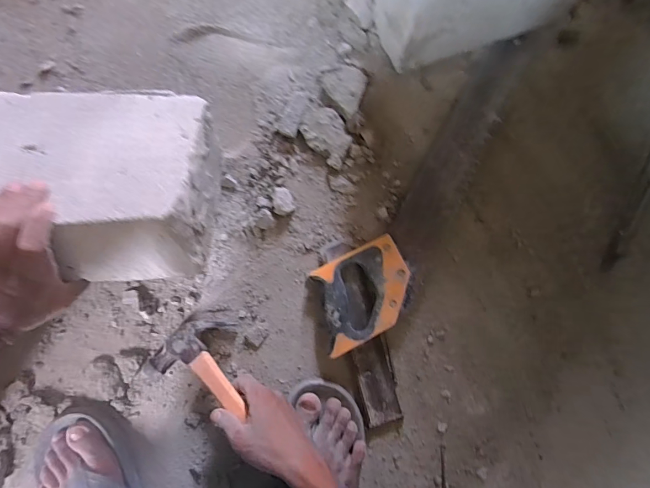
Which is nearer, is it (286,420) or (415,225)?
(286,420)

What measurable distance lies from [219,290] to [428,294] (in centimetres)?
29.1

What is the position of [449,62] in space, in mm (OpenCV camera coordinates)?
(182, -265, 549)

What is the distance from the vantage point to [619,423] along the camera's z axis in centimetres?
38.2

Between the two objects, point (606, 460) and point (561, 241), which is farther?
point (561, 241)

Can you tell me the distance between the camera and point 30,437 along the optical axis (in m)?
0.494

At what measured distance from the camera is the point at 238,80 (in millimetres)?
538

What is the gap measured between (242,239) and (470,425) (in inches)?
16.06

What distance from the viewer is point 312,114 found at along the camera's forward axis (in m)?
0.521

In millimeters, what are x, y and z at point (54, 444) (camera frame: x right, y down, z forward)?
(-338, 251, 469)

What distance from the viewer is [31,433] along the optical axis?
49.5 cm

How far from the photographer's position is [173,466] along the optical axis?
1.638ft

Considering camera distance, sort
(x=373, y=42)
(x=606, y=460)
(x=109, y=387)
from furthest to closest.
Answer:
1. (x=373, y=42)
2. (x=109, y=387)
3. (x=606, y=460)

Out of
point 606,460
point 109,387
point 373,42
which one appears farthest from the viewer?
point 373,42

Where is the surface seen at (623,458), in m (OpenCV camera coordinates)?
(0.298, 0.214, 0.366)

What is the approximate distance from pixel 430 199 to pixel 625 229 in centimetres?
28.2

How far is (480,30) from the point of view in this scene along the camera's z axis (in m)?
0.498

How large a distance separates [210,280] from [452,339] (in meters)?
0.345

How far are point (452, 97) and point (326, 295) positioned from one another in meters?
0.338

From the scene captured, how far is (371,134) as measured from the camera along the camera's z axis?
525 mm

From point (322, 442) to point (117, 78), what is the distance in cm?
56.6

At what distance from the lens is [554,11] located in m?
0.522

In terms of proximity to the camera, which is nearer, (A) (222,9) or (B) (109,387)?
(B) (109,387)
